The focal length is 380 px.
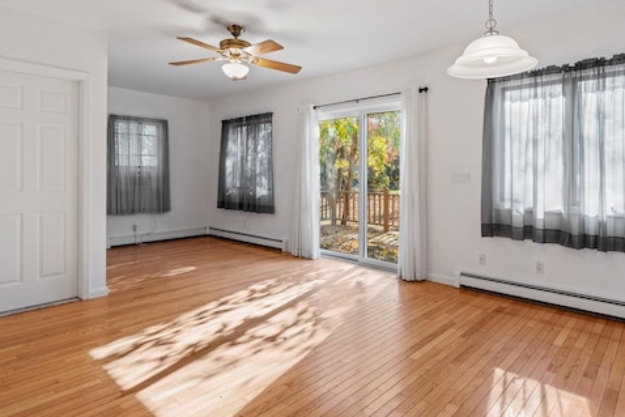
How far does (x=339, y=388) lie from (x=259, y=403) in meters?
0.47

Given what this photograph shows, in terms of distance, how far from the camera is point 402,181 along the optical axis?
467 centimetres

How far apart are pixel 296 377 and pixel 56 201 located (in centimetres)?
287

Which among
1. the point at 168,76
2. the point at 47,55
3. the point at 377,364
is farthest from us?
the point at 168,76

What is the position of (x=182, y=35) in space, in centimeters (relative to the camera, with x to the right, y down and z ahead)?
(-133, -177, 381)

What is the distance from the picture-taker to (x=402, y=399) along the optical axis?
221 centimetres

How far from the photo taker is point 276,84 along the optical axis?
6.06 meters

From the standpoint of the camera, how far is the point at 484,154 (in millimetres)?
3982

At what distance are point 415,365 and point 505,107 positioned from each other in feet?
8.87

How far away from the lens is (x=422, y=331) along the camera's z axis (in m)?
3.14

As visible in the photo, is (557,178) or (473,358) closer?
(473,358)

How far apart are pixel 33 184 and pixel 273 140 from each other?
3.42 metres

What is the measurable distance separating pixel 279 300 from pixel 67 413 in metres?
2.05

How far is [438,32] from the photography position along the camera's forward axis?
12.3 ft

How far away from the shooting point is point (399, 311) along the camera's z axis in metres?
3.57

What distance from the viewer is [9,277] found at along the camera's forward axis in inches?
137

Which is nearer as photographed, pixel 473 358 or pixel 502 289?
pixel 473 358

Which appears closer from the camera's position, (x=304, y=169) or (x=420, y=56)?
(x=420, y=56)

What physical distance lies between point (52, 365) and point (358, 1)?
3.48 meters

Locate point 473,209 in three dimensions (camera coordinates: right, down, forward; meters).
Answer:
(1.75, 0.00, 4.18)

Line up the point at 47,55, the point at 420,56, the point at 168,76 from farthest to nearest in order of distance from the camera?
1. the point at 168,76
2. the point at 420,56
3. the point at 47,55

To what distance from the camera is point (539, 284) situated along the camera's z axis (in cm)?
376

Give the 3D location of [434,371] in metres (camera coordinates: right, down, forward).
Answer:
(0.77, 1.03, 2.51)
